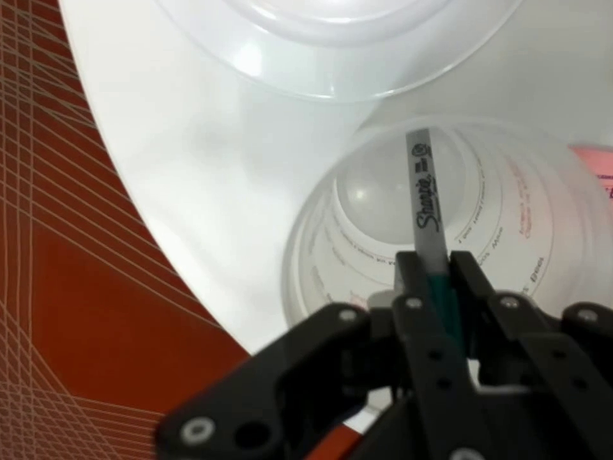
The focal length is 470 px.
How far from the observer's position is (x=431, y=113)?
8.49 inches

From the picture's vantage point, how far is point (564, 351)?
0.09m

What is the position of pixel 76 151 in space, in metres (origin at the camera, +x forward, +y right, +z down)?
(0.511, -0.237, -0.082)

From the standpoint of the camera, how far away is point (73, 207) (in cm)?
53.2

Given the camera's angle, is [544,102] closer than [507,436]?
No

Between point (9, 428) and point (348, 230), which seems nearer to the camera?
point (348, 230)

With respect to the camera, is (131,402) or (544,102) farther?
(131,402)

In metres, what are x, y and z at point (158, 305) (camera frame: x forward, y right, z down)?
(0.565, -0.171, 0.088)

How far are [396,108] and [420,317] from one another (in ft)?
0.42

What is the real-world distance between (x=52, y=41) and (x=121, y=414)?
44.1cm

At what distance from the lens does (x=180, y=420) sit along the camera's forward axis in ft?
0.29

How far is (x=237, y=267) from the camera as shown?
0.25 meters

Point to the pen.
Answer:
[424,192]

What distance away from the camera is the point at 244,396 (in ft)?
0.30

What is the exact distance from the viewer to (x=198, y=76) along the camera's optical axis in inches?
8.60

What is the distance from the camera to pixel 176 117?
225 millimetres

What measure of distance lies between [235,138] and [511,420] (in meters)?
0.18

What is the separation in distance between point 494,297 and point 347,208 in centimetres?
11.3
